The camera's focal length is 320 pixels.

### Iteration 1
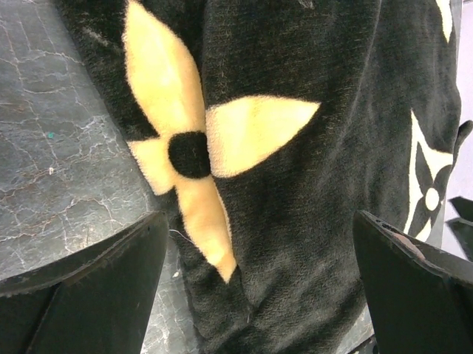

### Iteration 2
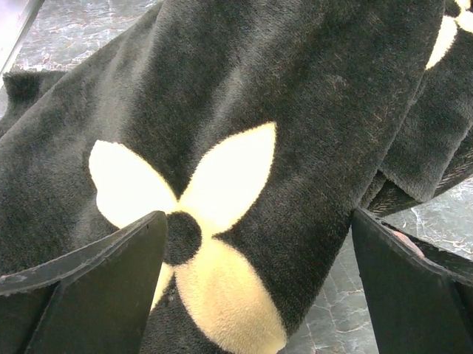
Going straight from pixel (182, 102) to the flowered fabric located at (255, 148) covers 50 millimeters.
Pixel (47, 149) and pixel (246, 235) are 133 millimeters apart.
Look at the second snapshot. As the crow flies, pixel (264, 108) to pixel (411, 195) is 93 millimeters.
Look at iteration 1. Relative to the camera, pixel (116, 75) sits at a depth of 176 millimeters.
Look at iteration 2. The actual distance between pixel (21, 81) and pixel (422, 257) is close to 299 millimeters.
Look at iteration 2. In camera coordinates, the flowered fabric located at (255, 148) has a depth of 161 millimeters.
